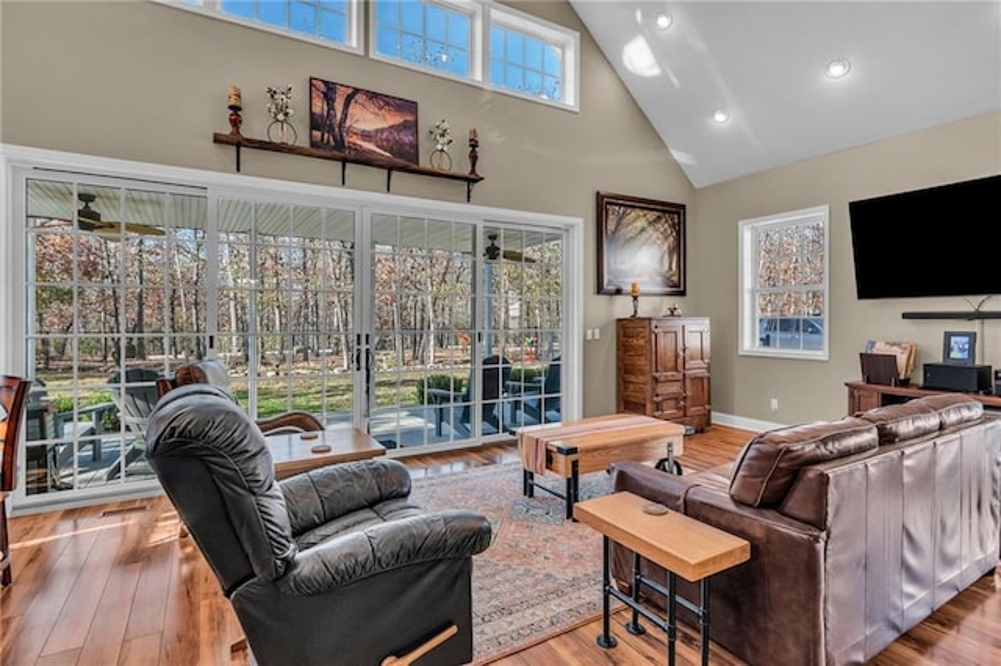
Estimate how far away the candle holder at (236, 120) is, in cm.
375.6
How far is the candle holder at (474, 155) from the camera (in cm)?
477.7
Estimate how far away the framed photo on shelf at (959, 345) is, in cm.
407.4
